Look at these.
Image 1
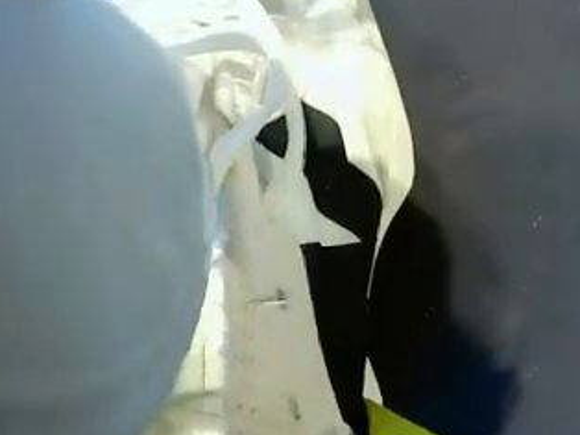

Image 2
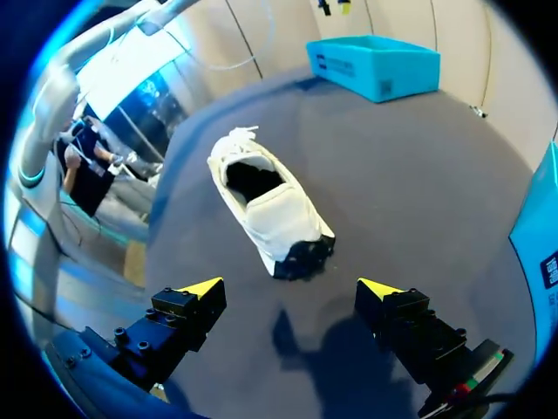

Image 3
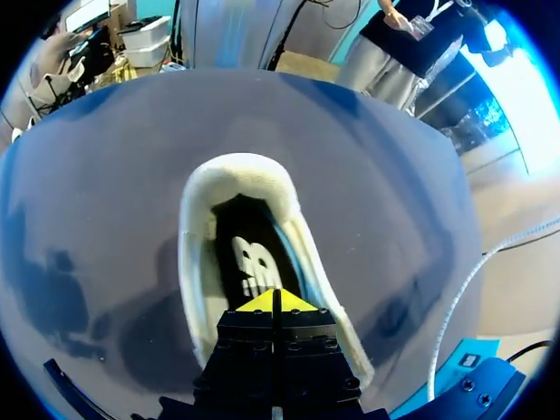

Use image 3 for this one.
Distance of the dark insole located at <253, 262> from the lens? ~12.1 centimeters.
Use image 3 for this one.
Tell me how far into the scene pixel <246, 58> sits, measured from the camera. ~46.3 centimeters.
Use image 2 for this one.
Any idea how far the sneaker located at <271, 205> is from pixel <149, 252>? ~36.7 centimeters.
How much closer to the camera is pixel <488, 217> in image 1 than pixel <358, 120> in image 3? 13.6 centimeters.
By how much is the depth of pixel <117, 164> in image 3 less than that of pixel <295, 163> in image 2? 16.0 centimeters.
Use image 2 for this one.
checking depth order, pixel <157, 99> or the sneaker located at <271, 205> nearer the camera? The sneaker located at <271, 205>.
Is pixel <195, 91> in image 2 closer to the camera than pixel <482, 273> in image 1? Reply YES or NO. NO.
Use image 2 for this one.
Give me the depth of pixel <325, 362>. ~15.3 centimeters.
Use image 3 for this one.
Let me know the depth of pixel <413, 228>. ~25.1 centimeters.
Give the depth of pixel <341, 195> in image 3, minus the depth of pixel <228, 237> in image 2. -5.2 centimeters.
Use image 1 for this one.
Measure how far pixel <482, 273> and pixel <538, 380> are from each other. ~5.9 centimeters.
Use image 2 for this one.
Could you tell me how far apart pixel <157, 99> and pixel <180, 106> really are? ~30.6 centimeters.
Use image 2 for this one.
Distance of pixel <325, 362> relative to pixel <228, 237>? ~22.2 centimeters.
